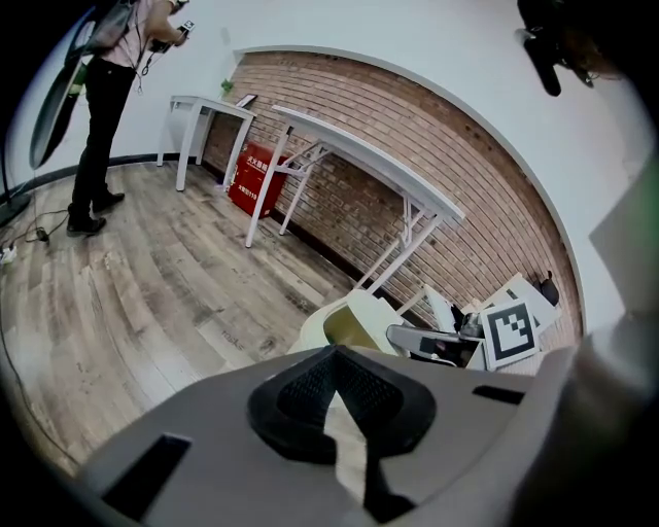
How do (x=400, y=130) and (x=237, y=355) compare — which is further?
(x=400, y=130)

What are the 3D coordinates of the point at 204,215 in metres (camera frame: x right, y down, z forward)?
(-0.881, -0.349, 0.866)

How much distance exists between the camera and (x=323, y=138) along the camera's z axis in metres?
0.509

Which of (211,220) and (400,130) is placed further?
(211,220)

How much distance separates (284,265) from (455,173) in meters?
1.241

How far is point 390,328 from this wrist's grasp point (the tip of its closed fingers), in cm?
11.3

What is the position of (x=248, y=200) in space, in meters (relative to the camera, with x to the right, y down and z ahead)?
(-0.668, -0.529, 1.102)

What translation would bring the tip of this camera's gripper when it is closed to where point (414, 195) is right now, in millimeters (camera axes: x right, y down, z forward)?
(289, -311, 384)

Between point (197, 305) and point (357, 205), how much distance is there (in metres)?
1.077

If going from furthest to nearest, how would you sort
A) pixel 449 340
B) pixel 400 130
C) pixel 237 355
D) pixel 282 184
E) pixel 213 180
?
pixel 213 180 → pixel 282 184 → pixel 400 130 → pixel 237 355 → pixel 449 340

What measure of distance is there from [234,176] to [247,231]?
0.578m

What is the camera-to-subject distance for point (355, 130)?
33.01 inches

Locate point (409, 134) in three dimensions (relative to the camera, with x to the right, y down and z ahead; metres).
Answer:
(0.486, -0.833, 0.743)

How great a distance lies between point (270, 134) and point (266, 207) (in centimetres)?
64.6

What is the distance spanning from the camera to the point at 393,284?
1164 millimetres

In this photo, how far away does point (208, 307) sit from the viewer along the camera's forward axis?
0.524 m

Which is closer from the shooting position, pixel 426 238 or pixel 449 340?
pixel 449 340

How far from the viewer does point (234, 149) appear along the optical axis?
1.102 m

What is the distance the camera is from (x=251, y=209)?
112.3 centimetres

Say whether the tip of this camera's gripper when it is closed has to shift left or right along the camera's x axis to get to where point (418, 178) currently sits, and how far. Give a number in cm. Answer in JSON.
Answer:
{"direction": "right", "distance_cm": 24.7}

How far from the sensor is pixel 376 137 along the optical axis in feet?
2.687

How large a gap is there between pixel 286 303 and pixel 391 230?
32.46 inches

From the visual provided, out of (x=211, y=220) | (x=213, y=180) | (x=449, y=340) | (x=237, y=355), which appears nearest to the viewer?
(x=449, y=340)

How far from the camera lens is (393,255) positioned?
1.086m

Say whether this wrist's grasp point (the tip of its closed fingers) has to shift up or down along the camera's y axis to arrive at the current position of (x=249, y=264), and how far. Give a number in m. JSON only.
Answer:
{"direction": "up", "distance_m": 0.065}

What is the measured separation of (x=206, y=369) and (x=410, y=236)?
938mm

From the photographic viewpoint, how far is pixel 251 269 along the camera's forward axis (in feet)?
2.593
